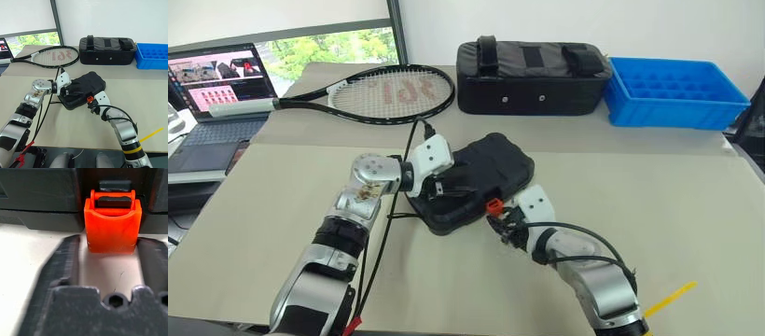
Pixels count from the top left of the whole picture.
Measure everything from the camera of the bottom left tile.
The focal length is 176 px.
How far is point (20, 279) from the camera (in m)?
0.106
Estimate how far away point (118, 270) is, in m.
0.107
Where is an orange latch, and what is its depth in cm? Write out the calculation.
Location: (112, 225)
Opposite edges: (85, 221), (141, 222)
Apparent span = √((141 − 85)² + (222 − 221)²) = 56 px
True span ≈ 2.6 cm
Distance from the camera = focal length × true span / apparent span = 176 × 2.6 / 56 = 8.2 cm
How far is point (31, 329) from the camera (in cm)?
5.3
